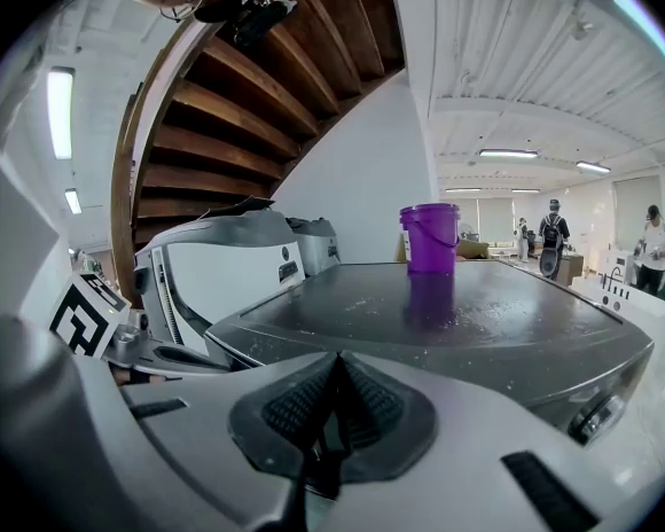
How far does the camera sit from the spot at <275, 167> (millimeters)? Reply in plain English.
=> The estimated depth of the spot at <275, 167> from the camera is 1516 mm.
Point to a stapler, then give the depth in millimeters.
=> I don't see the stapler anywhere in the frame.
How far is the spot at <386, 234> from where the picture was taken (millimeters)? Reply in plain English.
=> The camera depth at the spot at <386, 234> is 1430 mm.
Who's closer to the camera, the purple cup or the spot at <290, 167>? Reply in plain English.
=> For the purple cup versus the spot at <290, 167>, closer to the camera is the purple cup.
